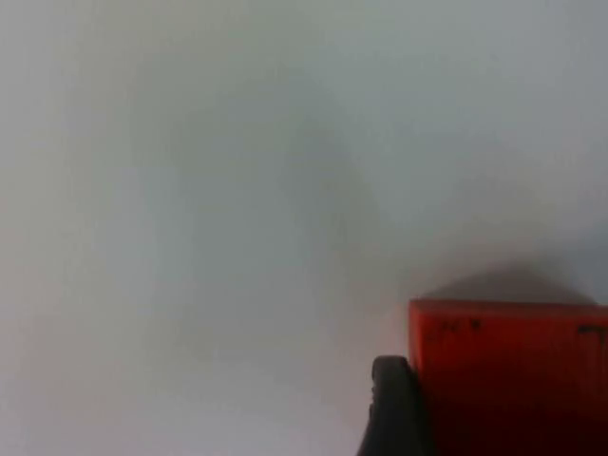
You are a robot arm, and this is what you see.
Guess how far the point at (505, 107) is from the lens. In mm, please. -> 160mm.
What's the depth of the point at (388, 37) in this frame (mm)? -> 164mm.
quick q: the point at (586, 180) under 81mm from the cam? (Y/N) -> N.
